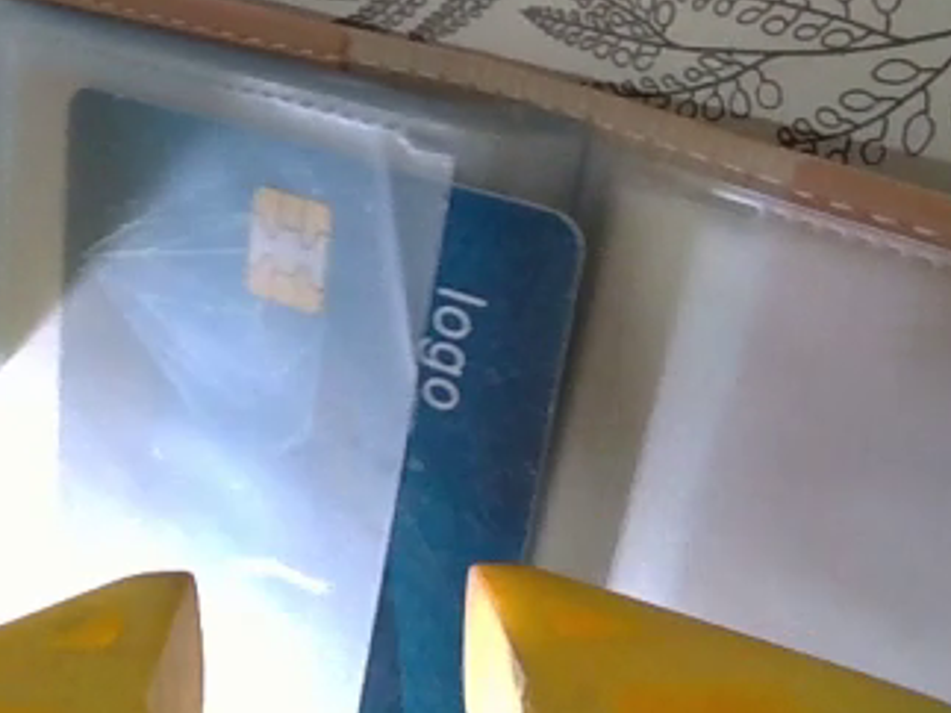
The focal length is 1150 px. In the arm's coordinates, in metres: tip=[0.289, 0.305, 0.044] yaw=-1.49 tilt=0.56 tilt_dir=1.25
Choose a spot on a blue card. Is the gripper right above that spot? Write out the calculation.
Blue card: pixel (493, 352)
Going straight down, the gripper lands at: (419, 536)
Offset right in the picture ≈ 0.007 m
Offset up in the picture ≈ 0.019 m
Picture right, in the arm's axes = (cos(yaw), sin(yaw)) = (cos(-1.49), sin(-1.49)) = (0.081, -0.997)
Picture up, in the arm's axes = (-sin(yaw), cos(yaw)) = (0.997, 0.081)
Move = offset right × picture right + offset up × picture up = 0.007 × (0.081, -0.997) + 0.019 × (0.997, 0.081) = (0.020, -0.005) m
New position = tip + move = (0.289, 0.305) + (0.020, -0.005) = (0.309, 0.300) m
Length of the move = √(0.020² + (-0.005)²) = 0.021 m
Lined up (within 0.02 m)? 0.021 ≥ 0.02, so no
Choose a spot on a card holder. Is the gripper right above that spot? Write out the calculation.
Card holder: pixel (917, 437)
Going straight down, the gripper lands at: (419, 536)
Offset right in the picture ≈ 0.040 m
Offset up in the picture ≈ 0.014 m
Picture right, in the arm's axes = (cos(yaw), sin(yaw)) = (cos(-1.49), sin(-1.49)) = (0.081, -0.997)
Picture up, in the arm's axes = (-sin(yaw), cos(yaw)) = (0.997, 0.081)
Move = offset right × picture right + offset up × picture up = 0.040 × (0.081, -0.997) + 0.014 × (0.997, 0.081) = (0.017, -0.039) m
New position = tip + move = (0.289, 0.305) + (0.017, -0.039) = (0.306, 0.266) m
Length of the move = √(0.017² + (-0.039)²) = 0.043 m
Lined up (within 0.02 m)? 0.043 ≥ 0.02, so no
